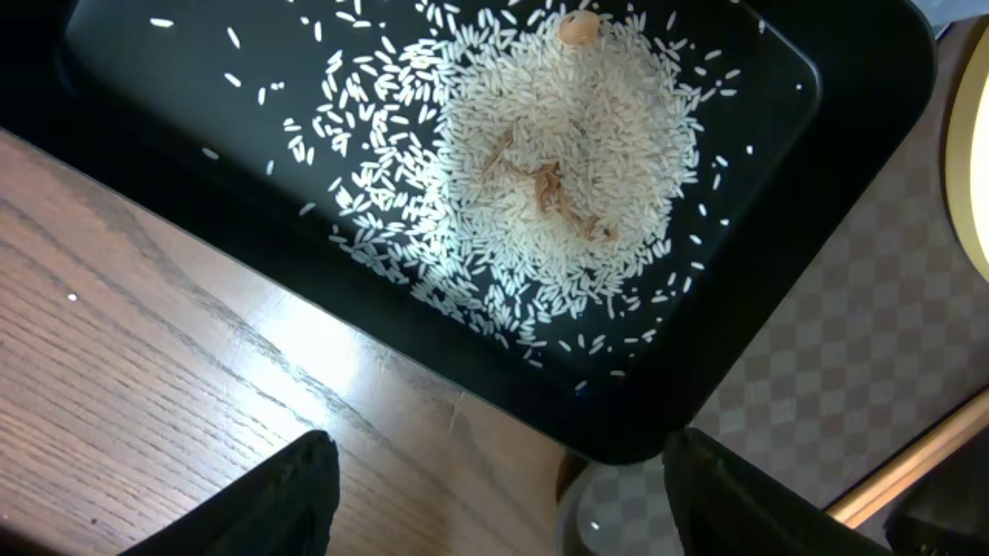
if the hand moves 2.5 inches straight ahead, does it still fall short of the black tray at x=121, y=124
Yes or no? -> Yes
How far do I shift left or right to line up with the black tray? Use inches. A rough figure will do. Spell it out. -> Left five inches
